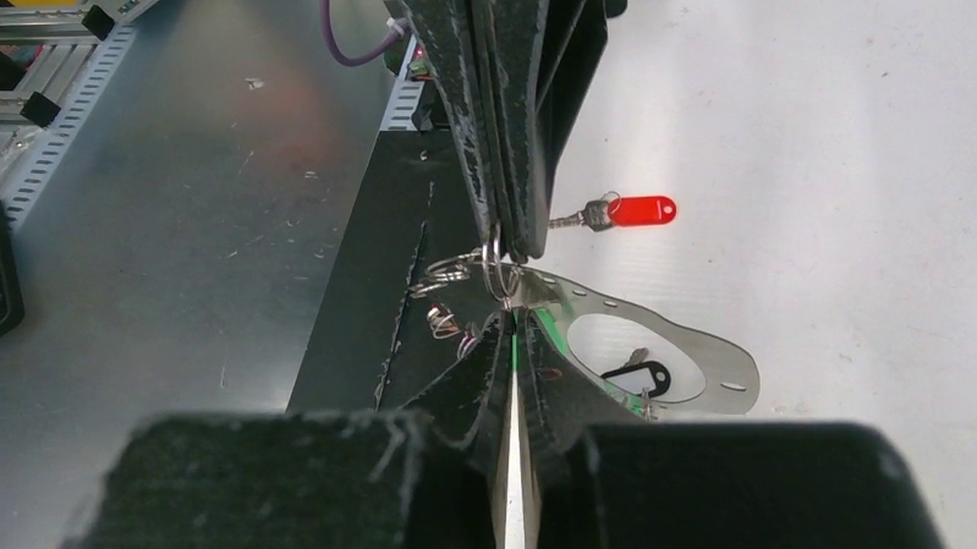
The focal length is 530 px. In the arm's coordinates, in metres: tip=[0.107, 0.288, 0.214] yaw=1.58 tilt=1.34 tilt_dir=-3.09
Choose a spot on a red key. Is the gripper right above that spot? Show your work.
Red key: at (635, 212)
Going straight down, the gripper lands at: (572, 429)
Offset right in the image ≈ 0.051 m
Offset up in the image ≈ 0.147 m
Image right, in the arm's axes = (cos(yaw), sin(yaw)) = (cos(1.58), sin(1.58)) = (-0.009, 1.000)
Image up, in the arm's axes = (-sin(yaw), cos(yaw)) = (-1.000, -0.009)
Move = offset right × image right + offset up × image up = 0.051 × (-0.009, 1.000) + 0.147 × (-1.000, -0.009) = (-0.147, 0.050) m
New position = tip + move = (0.107, 0.288) + (-0.147, 0.050) = (-0.040, 0.338) m
Distance to move = √((-0.147)² + 0.050²) = 0.155 m
Lined up (within 0.02 m)? 0.155 ≥ 0.02, so no
